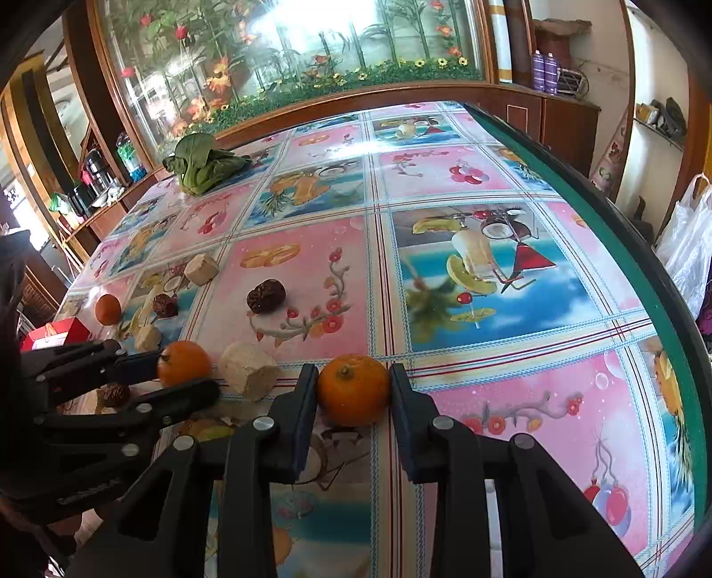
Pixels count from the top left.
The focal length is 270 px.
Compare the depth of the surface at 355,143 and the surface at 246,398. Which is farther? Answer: The surface at 355,143
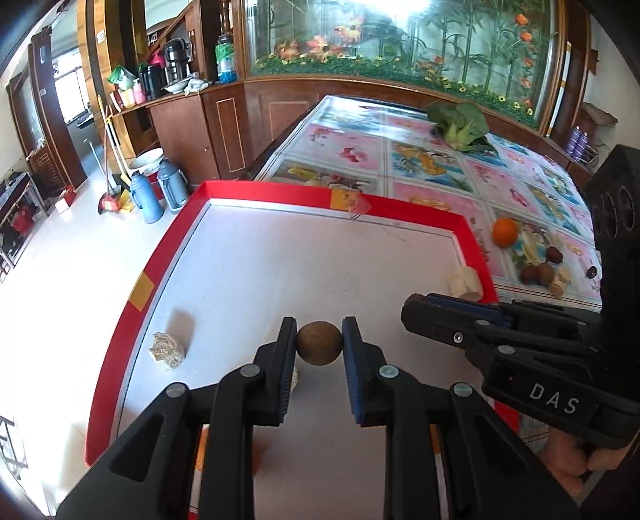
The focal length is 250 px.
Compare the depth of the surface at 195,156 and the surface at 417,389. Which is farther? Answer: The surface at 195,156
